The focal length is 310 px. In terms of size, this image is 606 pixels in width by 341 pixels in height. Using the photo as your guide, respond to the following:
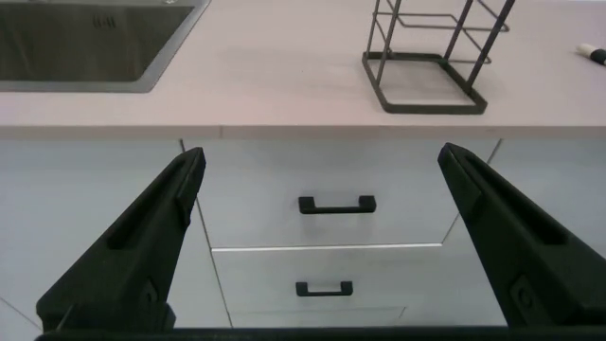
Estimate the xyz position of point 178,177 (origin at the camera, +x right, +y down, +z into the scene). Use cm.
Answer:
(-4.3, 0.1, 10.8)

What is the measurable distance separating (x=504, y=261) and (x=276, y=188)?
29.4 cm

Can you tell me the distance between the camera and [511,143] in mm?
359

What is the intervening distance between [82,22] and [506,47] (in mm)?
789

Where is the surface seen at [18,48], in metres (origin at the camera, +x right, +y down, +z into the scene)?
(-0.573, -0.252, 0.627)

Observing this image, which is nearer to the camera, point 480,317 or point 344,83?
point 344,83

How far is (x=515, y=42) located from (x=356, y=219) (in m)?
0.44

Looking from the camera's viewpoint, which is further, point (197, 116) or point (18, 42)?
point (18, 42)

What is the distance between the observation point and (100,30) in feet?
2.05

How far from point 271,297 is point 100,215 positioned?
0.30 metres

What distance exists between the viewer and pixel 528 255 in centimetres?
7.8

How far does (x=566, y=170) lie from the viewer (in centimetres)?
40.3

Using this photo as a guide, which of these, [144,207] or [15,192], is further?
[15,192]

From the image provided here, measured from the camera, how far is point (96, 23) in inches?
24.29

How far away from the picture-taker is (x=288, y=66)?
404 millimetres

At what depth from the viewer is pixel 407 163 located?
1.193ft

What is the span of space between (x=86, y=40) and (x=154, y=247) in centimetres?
73.8

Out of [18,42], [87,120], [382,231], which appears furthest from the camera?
[18,42]

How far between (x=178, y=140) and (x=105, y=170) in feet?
0.31

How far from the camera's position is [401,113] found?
0.32 meters

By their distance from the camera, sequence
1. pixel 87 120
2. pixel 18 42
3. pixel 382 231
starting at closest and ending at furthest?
pixel 87 120, pixel 382 231, pixel 18 42

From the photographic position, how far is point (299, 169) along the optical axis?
1.157 ft

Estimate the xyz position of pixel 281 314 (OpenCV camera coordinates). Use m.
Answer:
(-0.038, 0.267, 0.588)
